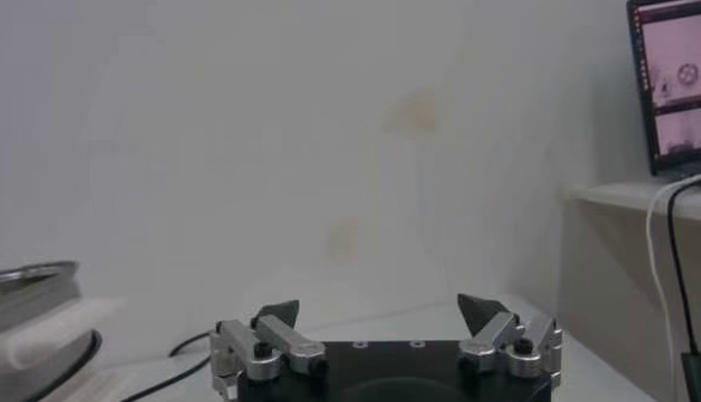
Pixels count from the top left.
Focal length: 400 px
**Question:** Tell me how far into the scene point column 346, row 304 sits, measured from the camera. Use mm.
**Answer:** 661 mm

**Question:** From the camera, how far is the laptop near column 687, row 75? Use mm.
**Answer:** 547 mm

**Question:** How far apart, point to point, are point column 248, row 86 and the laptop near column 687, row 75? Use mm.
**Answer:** 641 mm

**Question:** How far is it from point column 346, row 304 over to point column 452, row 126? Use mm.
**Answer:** 343 mm

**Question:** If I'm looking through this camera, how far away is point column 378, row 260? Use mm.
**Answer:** 656 mm

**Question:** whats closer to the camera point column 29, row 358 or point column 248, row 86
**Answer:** point column 29, row 358

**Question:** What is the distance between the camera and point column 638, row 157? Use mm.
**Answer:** 653 mm

